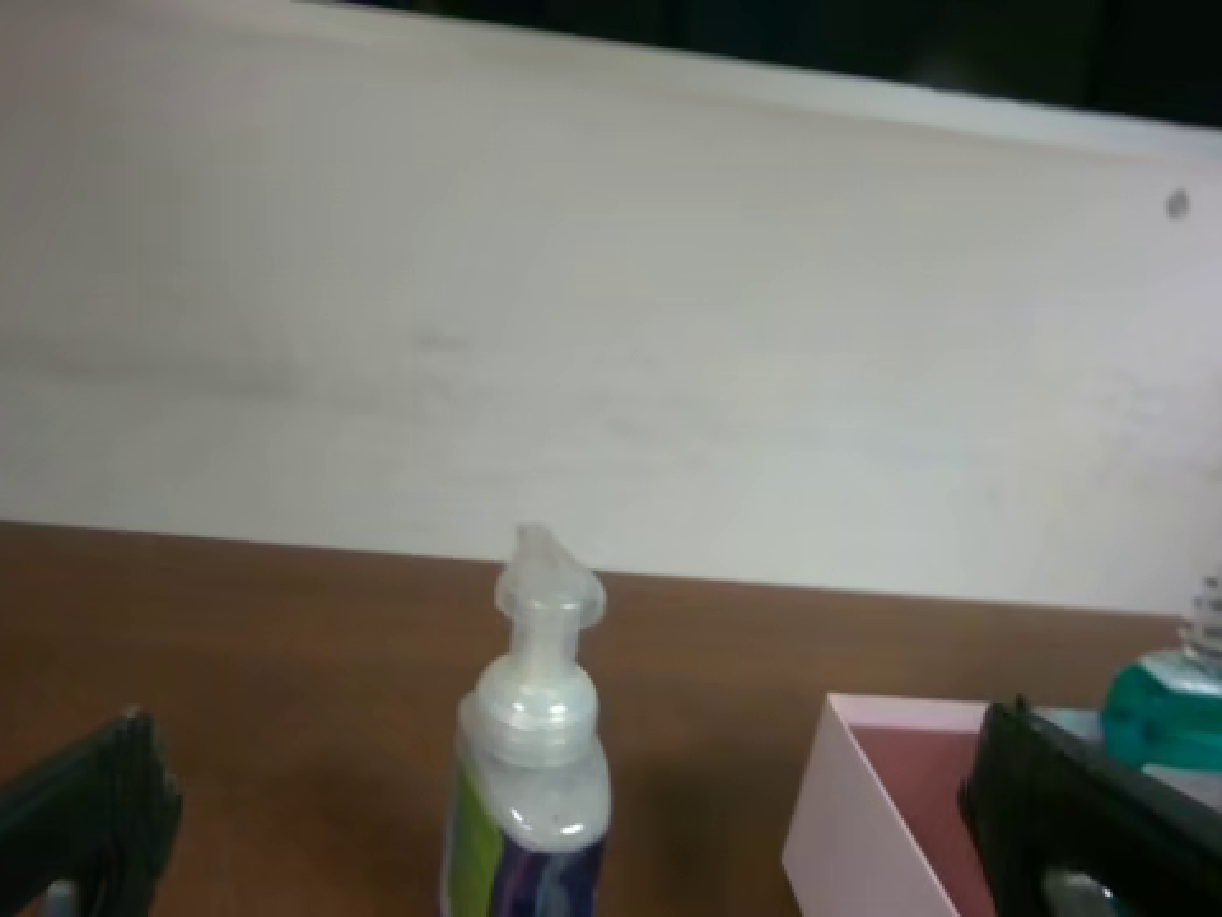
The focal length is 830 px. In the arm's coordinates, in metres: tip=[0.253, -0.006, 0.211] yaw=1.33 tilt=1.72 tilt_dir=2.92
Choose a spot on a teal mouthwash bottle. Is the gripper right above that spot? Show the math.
Teal mouthwash bottle: pixel (1200, 714)
Going straight down, the gripper lands: below the image
Offset right in the image ≈ 0.258 m
Offset up in the image ≈ 0.195 m
Image right, in the arm's axes = (cos(yaw), sin(yaw)) = (cos(1.33), sin(1.33)) = (0.238, 0.971)
Image up, in the arm's axes = (-sin(yaw), cos(yaw)) = (-0.971, 0.238)
Move = offset right × image right + offset up × image up = 0.258 × (0.238, 0.971) + 0.195 × (-0.971, 0.238) = (-0.128, 0.297) m
Target = tip + move = (0.253, -0.006) + (-0.128, 0.297) = (0.125, 0.291) m
Length of the move = √((-0.128)² + 0.297²) = 0.323 m
Lined up (within 0.02 m)? 0.323 ≥ 0.02, so no
